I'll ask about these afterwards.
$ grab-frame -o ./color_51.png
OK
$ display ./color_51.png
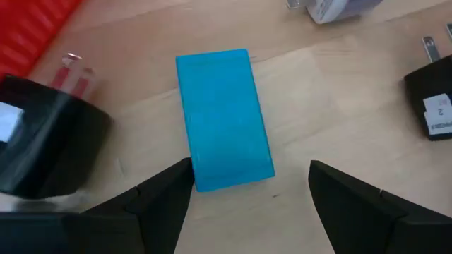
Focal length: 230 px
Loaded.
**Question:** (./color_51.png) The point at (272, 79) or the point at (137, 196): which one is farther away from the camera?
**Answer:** point at (272, 79)

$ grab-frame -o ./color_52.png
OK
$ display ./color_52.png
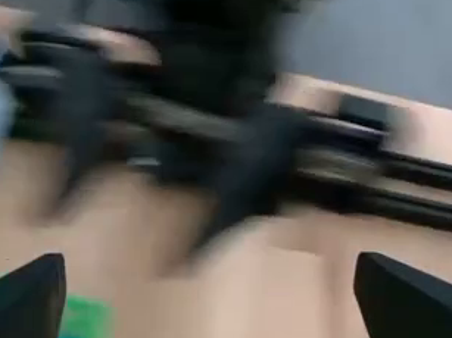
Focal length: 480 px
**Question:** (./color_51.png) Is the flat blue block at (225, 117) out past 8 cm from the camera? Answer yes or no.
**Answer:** Yes

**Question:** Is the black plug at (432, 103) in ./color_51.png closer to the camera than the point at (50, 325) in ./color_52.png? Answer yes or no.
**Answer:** No

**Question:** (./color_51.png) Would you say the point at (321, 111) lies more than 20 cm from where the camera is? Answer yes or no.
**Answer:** No

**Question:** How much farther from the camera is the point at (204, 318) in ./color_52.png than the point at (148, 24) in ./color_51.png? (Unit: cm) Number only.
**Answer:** 24.5

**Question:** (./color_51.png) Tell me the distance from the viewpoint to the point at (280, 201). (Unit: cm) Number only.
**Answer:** 11.2

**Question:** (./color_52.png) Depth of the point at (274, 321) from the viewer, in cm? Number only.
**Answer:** 38.4

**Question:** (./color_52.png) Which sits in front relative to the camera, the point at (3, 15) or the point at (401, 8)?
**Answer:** point at (3, 15)

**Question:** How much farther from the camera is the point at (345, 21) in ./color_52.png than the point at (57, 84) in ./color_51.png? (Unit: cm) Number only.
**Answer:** 209.5

